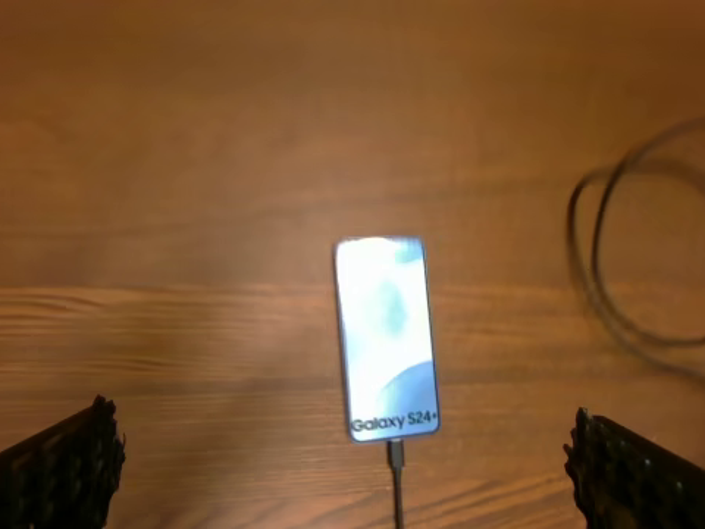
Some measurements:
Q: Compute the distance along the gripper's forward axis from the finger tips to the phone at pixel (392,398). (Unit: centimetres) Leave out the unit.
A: 22.3
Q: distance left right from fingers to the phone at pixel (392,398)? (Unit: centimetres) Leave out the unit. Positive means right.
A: +3.5
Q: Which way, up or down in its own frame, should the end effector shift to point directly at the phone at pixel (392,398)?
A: down
